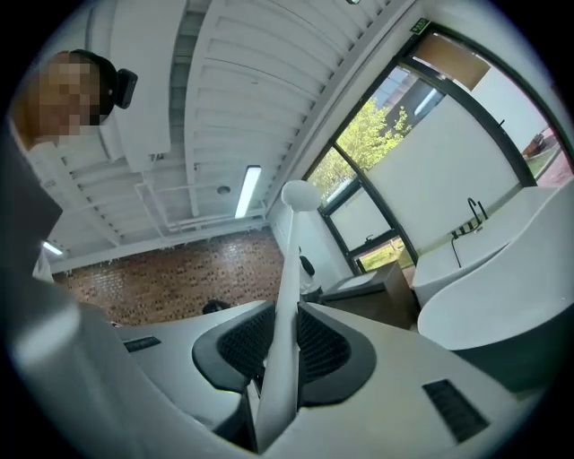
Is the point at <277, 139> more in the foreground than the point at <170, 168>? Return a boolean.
false
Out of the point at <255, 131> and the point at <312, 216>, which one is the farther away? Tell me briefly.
The point at <312, 216>, I'd say.
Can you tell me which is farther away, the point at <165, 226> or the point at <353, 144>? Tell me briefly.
The point at <165, 226>, by depth.
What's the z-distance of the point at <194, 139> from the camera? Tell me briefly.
2.29 meters.
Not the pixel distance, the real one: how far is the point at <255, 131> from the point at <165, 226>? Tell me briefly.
Roughly 3.94 meters in a straight line.
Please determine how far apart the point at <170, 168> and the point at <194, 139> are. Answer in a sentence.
It's about 0.92 meters.
